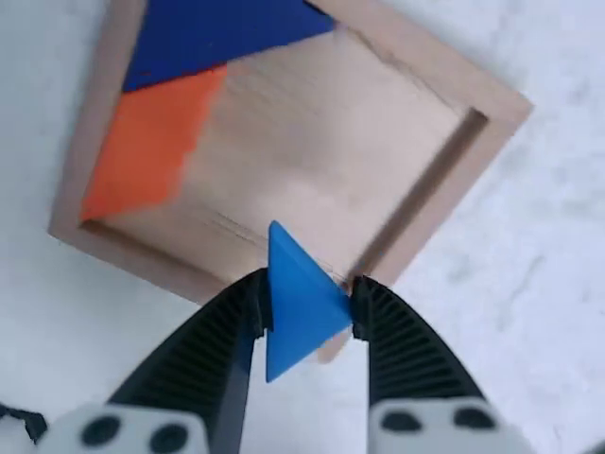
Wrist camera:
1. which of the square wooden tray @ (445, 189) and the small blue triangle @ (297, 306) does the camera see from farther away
the square wooden tray
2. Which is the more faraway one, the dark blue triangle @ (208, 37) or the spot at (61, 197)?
the spot at (61, 197)
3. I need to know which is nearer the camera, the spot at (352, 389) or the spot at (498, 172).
the spot at (498, 172)
